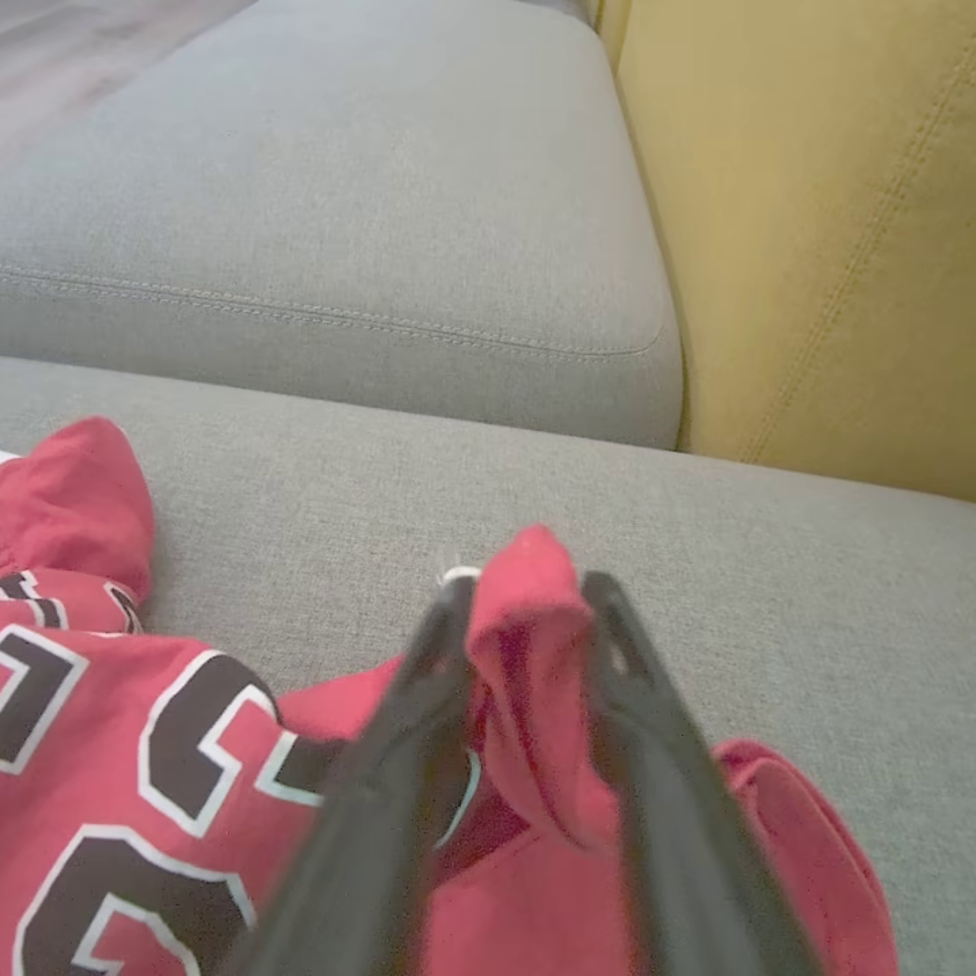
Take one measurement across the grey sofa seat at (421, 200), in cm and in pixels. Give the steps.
Real size ~ 49.4 cm
Edges: (41, 147), (652, 233)
Size in pixels = sqrt((652 - 41)**2 + (233 - 147)**2) = 617 px
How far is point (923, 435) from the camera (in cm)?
42.2
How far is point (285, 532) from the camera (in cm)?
25.3
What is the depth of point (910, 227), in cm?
34.5
